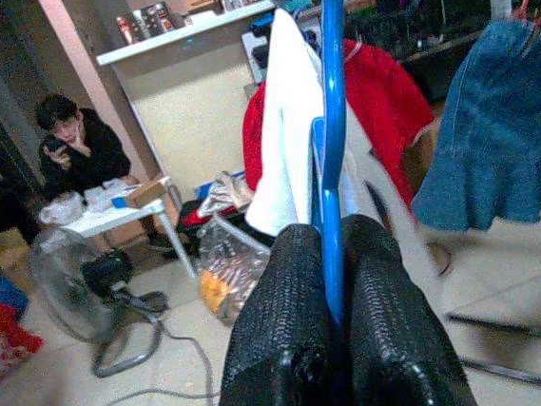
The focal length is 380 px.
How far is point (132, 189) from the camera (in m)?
1.529
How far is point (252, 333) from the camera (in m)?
0.062
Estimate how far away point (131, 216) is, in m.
1.438
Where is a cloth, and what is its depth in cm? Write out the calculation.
Position in the image: (515, 153)
Opposite edges: (504, 21), (504, 218)
Span in pixels = 218 - 21 = 197 px
Physical span ≈ 33.6 cm
Distance = focal length * physical span / span in pixels = 380 * 33.6 / 197 = 64.8 cm
